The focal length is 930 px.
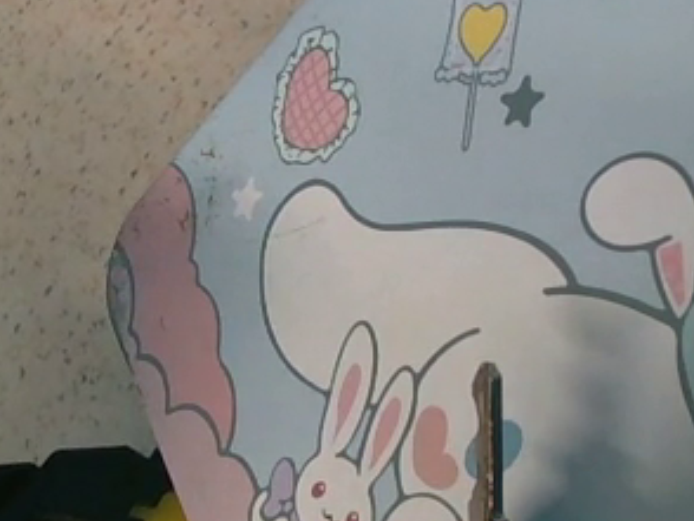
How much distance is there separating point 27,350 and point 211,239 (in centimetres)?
18.8

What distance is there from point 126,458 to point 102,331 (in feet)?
0.370

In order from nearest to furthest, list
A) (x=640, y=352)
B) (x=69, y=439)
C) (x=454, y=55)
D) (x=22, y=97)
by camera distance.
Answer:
(x=640, y=352), (x=454, y=55), (x=69, y=439), (x=22, y=97)

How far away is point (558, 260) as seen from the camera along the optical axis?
0.102 meters

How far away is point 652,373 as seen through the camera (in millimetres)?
91

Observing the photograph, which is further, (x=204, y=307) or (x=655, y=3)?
(x=204, y=307)

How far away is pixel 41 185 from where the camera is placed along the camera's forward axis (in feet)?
1.059

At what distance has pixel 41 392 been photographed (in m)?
0.297

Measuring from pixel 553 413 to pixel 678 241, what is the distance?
2.3 centimetres

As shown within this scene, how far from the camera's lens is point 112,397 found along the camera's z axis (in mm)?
274

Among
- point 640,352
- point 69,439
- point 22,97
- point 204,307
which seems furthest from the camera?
point 22,97

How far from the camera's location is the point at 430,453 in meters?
0.108

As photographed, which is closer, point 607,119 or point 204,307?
point 607,119

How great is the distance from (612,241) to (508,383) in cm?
2.0

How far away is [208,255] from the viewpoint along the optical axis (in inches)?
5.52

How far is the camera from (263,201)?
0.135 m

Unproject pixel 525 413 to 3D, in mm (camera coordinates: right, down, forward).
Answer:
(20, 17, 100)

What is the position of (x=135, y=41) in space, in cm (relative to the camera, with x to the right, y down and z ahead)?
(-6.5, -6.9, 30.5)

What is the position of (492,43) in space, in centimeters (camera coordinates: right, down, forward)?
(1.7, -2.6, 11.0)

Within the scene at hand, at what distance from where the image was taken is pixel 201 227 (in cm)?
14.2
